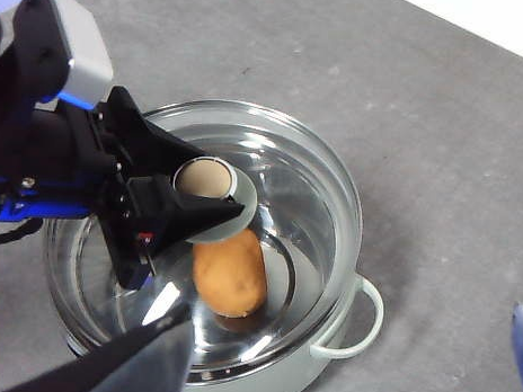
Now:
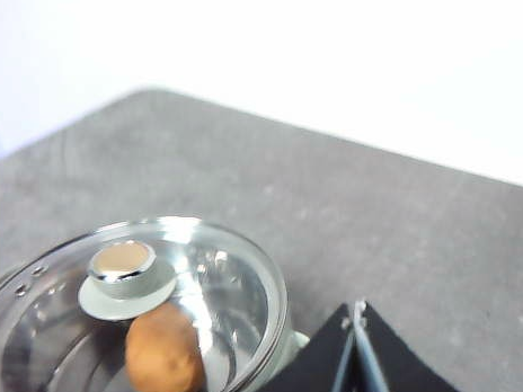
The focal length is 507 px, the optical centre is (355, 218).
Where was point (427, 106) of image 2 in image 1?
out of view
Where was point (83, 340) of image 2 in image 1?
hidden
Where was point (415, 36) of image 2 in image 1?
out of view
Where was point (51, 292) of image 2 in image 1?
hidden
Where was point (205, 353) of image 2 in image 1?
[267, 262]
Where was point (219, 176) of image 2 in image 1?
[282, 44]
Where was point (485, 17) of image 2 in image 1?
out of view
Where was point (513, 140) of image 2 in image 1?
out of view
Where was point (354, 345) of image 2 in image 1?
on the gripper
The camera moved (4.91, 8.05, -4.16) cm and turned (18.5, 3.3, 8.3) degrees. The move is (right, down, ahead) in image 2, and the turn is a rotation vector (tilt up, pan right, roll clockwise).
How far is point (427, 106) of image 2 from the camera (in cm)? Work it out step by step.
Match in image 1: out of view, so can't triangulate
Depth ≈ 80.6 cm
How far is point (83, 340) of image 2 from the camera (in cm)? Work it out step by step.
Match in image 1: hidden, so can't triangulate
Depth ≈ 48.2 cm
